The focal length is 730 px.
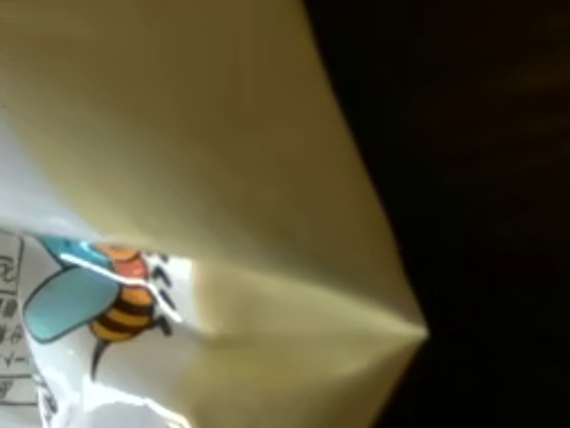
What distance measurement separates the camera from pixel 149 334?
62mm

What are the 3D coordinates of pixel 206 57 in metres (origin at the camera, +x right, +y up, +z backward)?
(-0.005, 0.011, -0.049)

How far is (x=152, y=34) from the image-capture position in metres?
0.047

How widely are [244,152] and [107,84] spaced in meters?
0.011

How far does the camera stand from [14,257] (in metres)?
0.070

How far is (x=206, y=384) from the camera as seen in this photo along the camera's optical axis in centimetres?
5.9

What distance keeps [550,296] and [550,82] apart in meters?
0.016

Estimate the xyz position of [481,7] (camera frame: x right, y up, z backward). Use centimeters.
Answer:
(1.3, 1.4, -5.4)

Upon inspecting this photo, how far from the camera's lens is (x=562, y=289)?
0.059m

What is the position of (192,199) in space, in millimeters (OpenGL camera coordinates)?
(-7, 1, -52)

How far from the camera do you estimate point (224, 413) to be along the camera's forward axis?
2.27 inches

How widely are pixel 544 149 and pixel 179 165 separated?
0.084 feet

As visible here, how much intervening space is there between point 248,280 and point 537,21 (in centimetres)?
2.6

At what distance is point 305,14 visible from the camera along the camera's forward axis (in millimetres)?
56

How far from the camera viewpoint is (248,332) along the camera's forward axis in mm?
59

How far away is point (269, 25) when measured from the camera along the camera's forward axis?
0.171ft
